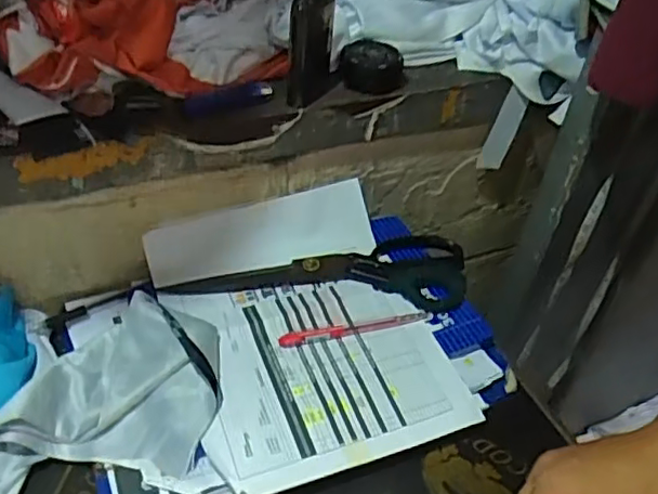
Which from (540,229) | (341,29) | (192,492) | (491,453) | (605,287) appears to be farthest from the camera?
(605,287)

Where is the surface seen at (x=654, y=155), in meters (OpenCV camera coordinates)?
(0.332, -0.093, 0.670)

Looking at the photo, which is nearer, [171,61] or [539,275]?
[171,61]

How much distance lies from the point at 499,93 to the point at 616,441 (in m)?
0.358

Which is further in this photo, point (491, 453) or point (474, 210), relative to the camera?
point (474, 210)

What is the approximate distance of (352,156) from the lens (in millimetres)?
635

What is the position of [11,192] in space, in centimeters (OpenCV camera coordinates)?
(-24.6, -4.2, 50.8)

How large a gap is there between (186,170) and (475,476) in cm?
34.4

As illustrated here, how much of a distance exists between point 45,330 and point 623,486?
462mm

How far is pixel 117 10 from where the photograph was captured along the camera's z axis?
50.5 cm

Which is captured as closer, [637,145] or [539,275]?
[637,145]

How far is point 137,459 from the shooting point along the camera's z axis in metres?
0.488

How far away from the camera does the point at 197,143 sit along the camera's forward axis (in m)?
0.543

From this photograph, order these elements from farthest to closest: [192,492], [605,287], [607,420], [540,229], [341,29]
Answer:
[607,420] → [605,287] → [540,229] → [341,29] → [192,492]

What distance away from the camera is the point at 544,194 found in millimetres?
728

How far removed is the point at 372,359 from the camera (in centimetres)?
56.1

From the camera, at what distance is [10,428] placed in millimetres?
464

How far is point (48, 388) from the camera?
19.73 inches

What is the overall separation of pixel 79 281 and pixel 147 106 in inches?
7.03

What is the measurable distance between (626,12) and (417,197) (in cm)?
27.9

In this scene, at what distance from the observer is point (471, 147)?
2.326ft

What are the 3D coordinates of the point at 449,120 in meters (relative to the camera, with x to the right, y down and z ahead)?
(0.120, -0.126, 0.654)

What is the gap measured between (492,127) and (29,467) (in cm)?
52.6
